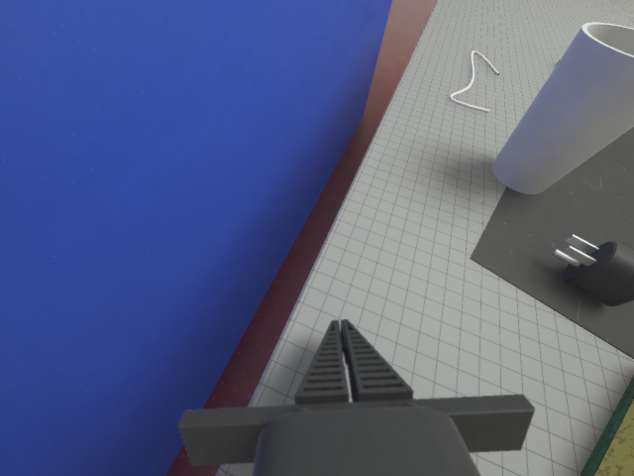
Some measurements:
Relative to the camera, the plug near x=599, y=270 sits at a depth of 167mm.
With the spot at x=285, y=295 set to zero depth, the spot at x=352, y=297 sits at -712mm.
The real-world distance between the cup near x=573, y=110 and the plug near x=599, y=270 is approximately 110mm.
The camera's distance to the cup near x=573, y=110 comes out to 182mm.
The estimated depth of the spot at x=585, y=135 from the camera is 186mm.
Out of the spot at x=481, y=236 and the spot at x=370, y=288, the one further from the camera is the spot at x=481, y=236.
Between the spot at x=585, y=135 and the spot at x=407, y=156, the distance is 126mm.
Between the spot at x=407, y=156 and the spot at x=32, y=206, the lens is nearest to the spot at x=32, y=206.
